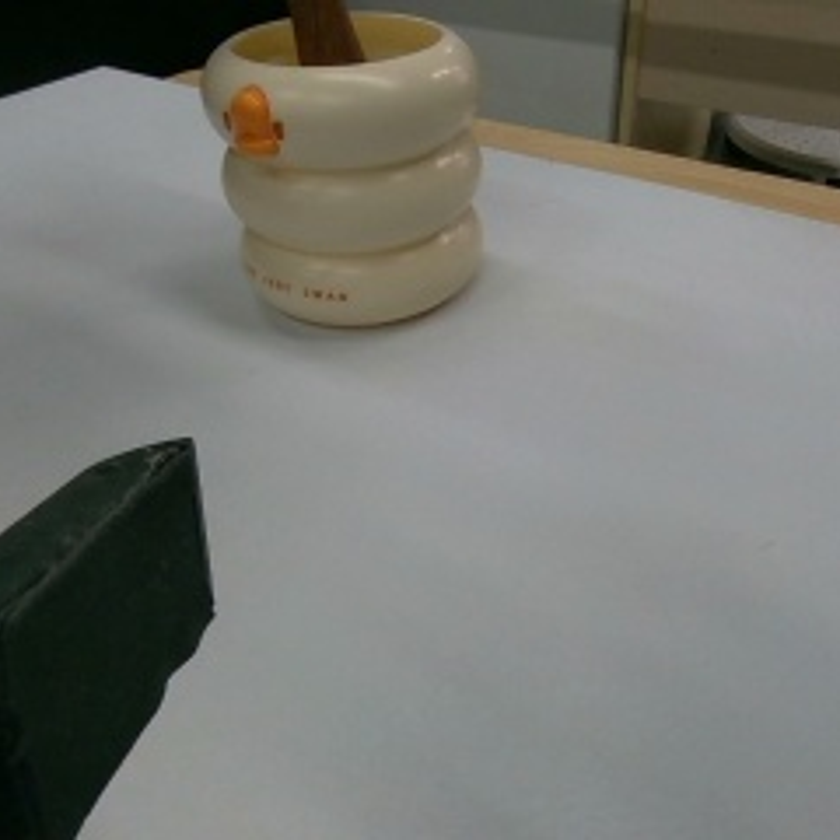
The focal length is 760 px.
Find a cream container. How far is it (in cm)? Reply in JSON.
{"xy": [355, 155], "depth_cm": 26.1}
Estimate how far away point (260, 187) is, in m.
0.273
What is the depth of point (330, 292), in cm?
29.1
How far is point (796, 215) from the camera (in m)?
0.388
